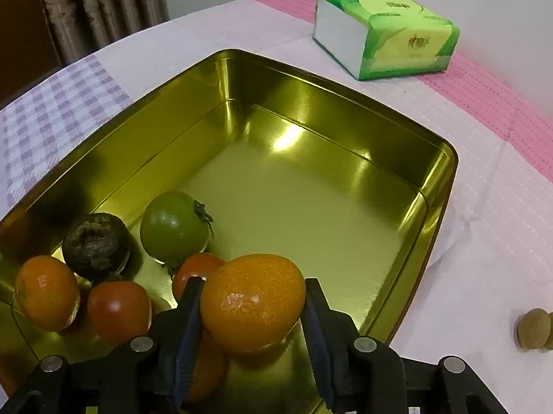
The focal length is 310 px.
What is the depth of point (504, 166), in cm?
19.9
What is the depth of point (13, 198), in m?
0.20
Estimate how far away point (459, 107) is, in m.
0.24
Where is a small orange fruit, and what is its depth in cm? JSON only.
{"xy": [251, 301], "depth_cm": 9.5}
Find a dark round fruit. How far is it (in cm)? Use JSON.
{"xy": [96, 247], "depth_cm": 14.5}
